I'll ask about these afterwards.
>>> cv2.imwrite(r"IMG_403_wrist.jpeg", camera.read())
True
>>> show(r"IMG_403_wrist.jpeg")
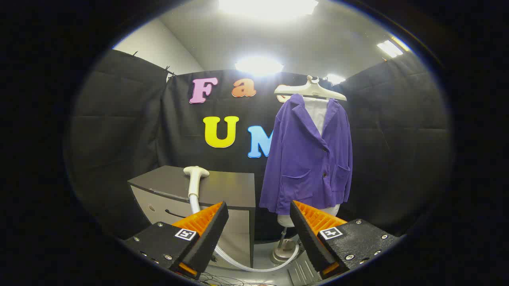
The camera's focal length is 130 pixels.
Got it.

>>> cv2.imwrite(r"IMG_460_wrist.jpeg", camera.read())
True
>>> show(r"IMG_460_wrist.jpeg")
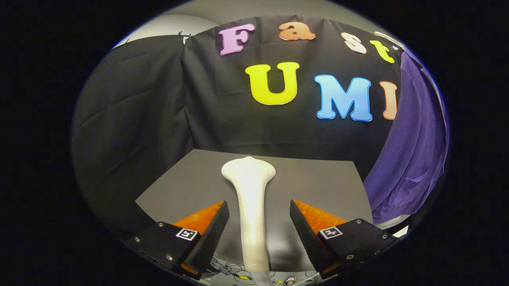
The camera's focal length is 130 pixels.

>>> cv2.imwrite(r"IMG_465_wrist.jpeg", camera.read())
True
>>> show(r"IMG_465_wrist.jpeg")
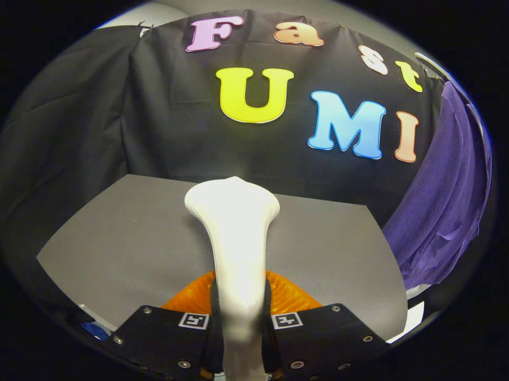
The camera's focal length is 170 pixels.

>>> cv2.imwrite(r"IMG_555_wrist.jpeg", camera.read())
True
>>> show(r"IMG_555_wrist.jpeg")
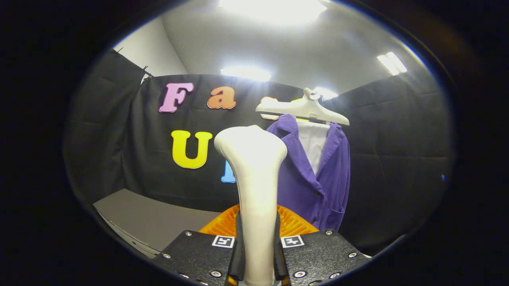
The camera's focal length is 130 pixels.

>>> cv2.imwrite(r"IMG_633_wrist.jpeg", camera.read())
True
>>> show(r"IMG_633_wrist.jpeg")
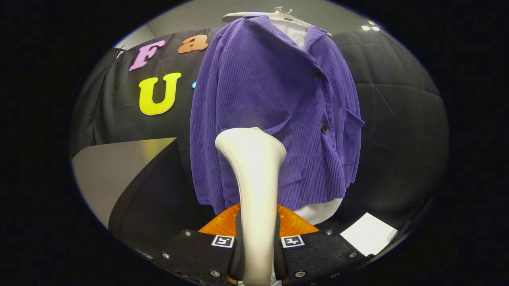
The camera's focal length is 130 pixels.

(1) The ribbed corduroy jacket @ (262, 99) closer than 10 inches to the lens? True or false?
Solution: True.
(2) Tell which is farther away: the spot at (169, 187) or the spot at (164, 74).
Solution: The spot at (164, 74).
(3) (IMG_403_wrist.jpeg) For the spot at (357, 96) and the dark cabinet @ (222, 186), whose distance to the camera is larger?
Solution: The spot at (357, 96).
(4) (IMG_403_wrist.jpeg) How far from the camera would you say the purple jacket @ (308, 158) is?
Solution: Approximately 19.7 inches.
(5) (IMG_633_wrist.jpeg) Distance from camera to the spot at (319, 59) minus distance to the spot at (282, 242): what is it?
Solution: Approximately 5.3 inches.
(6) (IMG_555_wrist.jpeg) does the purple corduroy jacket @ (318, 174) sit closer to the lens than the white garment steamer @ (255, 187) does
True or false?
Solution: False.
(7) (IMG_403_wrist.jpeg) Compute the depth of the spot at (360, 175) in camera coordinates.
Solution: Approximately 28.5 inches.
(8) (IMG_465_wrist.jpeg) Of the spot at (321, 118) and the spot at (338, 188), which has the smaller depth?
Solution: The spot at (321, 118).
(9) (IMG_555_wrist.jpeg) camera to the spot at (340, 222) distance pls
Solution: Approximately 13.5 inches.
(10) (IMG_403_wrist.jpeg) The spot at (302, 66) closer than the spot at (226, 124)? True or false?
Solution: False.
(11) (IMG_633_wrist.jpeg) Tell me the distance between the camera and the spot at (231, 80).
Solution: Approximately 7.0 inches.
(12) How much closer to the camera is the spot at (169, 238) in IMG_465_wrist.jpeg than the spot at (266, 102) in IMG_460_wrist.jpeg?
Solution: 18.6 inches.
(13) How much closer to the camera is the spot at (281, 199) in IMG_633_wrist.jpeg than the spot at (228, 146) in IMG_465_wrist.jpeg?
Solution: 17.5 inches.
